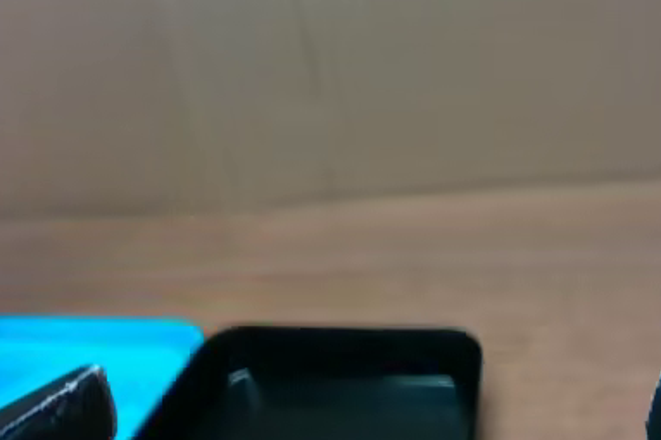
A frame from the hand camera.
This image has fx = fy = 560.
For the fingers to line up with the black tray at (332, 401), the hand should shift 0.031 meters left.
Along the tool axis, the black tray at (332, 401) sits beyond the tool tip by 0.202 meters.
